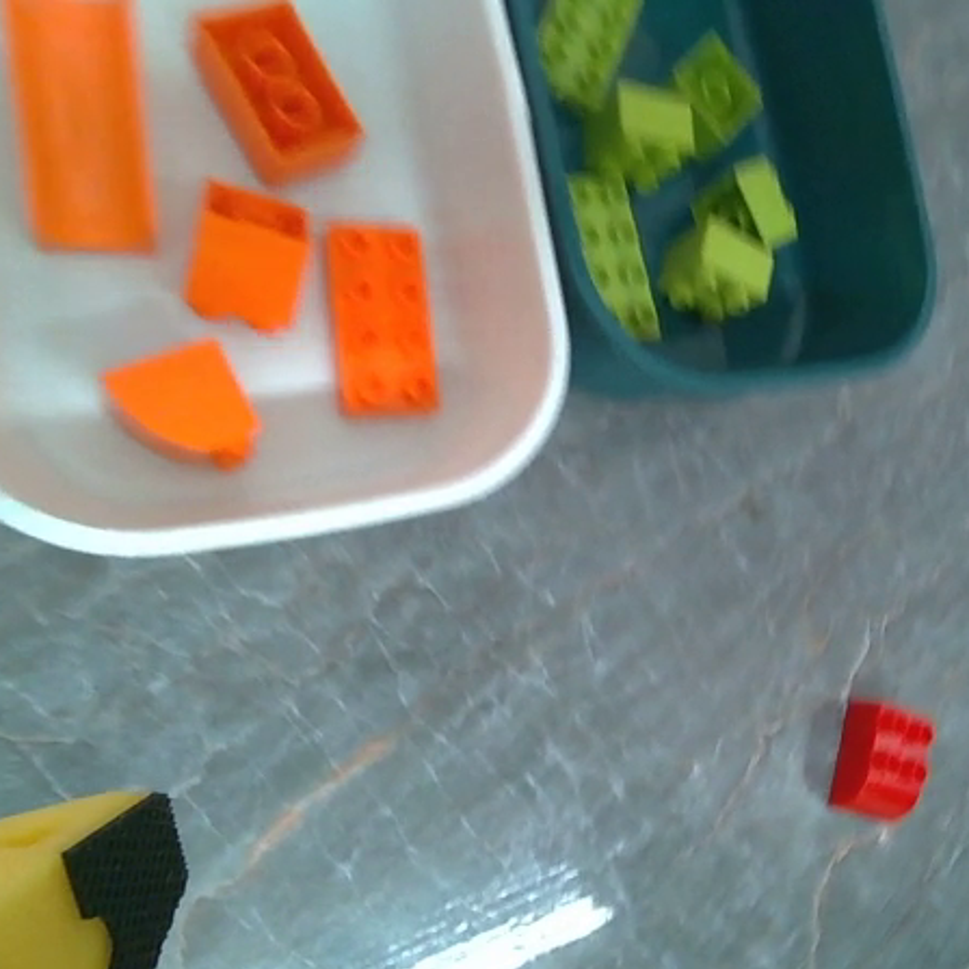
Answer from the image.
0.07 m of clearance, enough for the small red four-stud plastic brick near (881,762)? Yes.
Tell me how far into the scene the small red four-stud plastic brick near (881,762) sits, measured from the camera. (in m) Approximately 0.351 m.
